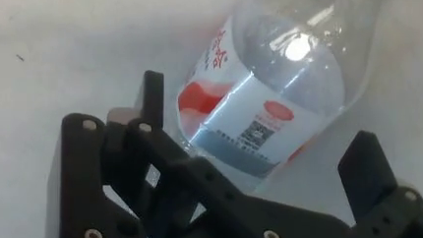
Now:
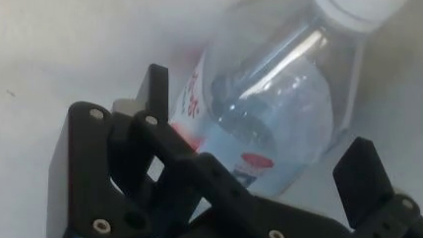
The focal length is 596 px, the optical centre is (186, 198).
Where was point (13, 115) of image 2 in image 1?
[24, 88]
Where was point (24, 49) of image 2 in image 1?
[54, 13]
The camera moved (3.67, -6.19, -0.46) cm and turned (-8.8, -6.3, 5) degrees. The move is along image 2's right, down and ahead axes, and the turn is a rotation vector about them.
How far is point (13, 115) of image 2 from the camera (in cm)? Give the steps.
Same point in image 1: (24, 88)
Lens distortion: small
With the camera's turn undone = (24, 88) rotated by (8.8, 6.3, -5) degrees = (75, 6)
Shift in y = 6 - 115 = -109 px
Pixels from centre = 6 - 198 = -192 px
Depth = (focal length * move down - pixels from centre * move ahead) / shift = (596 * (-6.19) - (-192) * (-0.46)) / (-109) = (-3689.24 - 88.32) / (-109) = -3777.56 / (-109) = 34.7 cm
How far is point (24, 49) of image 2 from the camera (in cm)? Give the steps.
Same point in image 1: (54, 13)
Lens distortion: small
With the camera's turn undone = (54, 13) rotated by (8.8, 6.3, -5) degrees = (95, -78)
Shift in y = -78 - 49 = -127 px
Pixels from centre = -78 - 198 = -276 px
Depth = (focal length * move down - pixels from centre * move ahead) / shift = (596 * (-6.19) - (-276) * (-0.46)) / (-127) = (-3689.24 - 126.96) / (-127) = -3816.2 / (-127) = 30.0 cm
